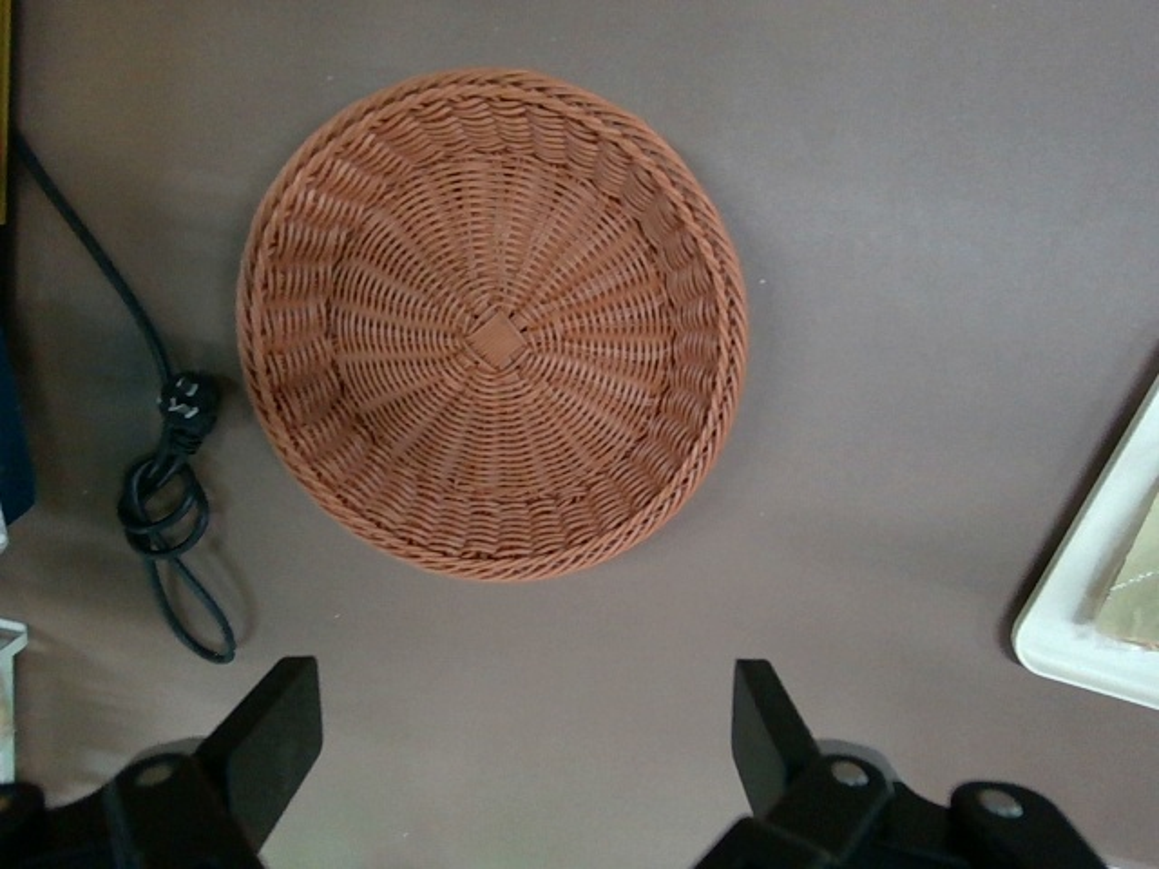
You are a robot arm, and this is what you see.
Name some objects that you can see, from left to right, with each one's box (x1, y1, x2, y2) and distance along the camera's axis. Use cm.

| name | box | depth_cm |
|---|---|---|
| dark blue object | [0, 331, 34, 523] | 46.7 |
| black power cord | [13, 132, 237, 664] | 50.1 |
| round wicker basket | [237, 69, 746, 581] | 43.2 |
| white tray | [1012, 380, 1159, 708] | 49.2 |

